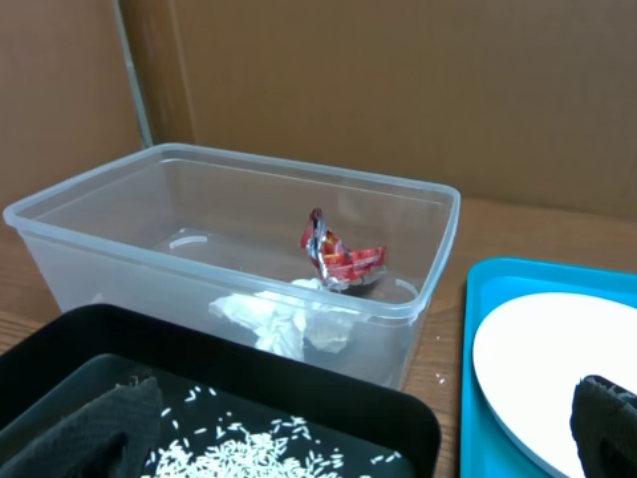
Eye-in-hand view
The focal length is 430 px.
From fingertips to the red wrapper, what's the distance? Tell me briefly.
Around 24.9 centimeters to the red wrapper.
